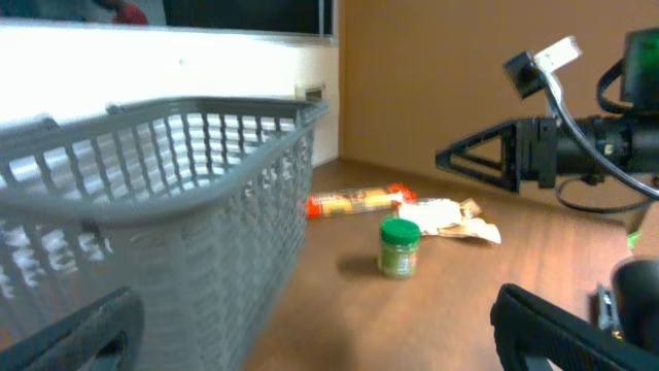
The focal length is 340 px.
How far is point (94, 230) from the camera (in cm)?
20.8
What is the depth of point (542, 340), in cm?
6.4
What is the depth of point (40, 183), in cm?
37.5
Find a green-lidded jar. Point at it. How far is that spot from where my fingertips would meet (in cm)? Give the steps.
Where the fingertips would meet: pixel (326, 304), depth ≈ 9.5 cm
Green-lidded jar: pixel (399, 231), depth ≈ 55.1 cm
Ahead = object depth - fingertip depth = 55.1 - 9.5 = 45.6 cm
Right of the fingertips ≈ 11.4 cm
Down from the fingertips ≈ 4.0 cm
Total distance = sqrt(ahead^2 + right^2 + down^2) = sqrt(45.6^2 + 11.4^2 + 4.0^2) = 47.2 cm
